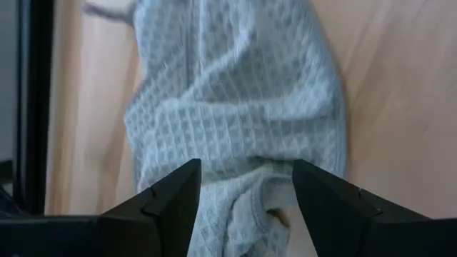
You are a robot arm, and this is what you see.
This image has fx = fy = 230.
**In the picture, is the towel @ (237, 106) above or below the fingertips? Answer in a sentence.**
In the picture, the towel @ (237, 106) is above the fingertips.

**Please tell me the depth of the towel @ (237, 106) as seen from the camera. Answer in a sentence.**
From where the picture was taken, the towel is about 141 millimetres away.

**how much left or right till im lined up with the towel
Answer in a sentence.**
The sideways correction needed to align the end effector with the towel is 6 millimetres left.

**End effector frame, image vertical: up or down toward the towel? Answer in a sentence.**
In the camera picture, the vertical way to aim at the towel is up.

